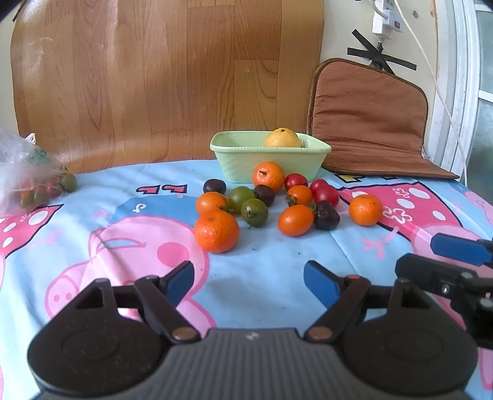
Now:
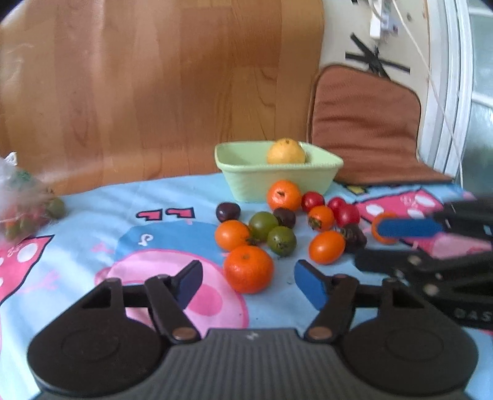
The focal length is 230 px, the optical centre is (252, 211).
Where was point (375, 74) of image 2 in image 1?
[378, 70]
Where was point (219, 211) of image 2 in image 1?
[206, 187]
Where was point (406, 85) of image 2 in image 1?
[412, 81]
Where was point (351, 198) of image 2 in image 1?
[339, 184]
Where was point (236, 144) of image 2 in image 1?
[237, 132]
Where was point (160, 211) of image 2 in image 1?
[158, 187]
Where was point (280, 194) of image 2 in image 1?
[263, 173]
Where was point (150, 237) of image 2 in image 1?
[143, 206]
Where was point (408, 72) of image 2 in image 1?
[414, 69]
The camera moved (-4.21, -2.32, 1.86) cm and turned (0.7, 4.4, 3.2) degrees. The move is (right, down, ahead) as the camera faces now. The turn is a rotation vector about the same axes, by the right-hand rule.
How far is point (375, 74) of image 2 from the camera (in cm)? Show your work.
Match in image 1: (378, 70)
Lens distortion: too large to triangulate
Estimated depth ≈ 40.6 cm
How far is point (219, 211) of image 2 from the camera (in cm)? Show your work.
Match in image 1: (206, 187)
Lens distortion: small
Without the rotation = (206, 187) rotated by (-0.7, -4.4, -3.2) degrees = (186, 193)
Shift in x = 186 − 219 = -33 px
Pixels from centre = 186 − 252 = -66 px
Depth = (focal length × move right − pixels from centre × move ahead) / shift = (230 × (-4.21) − (-66) × 1.86) / (-33) = (-968.3 − (-122.76)) / (-33) = -845.54 / (-33) = 25.6 cm
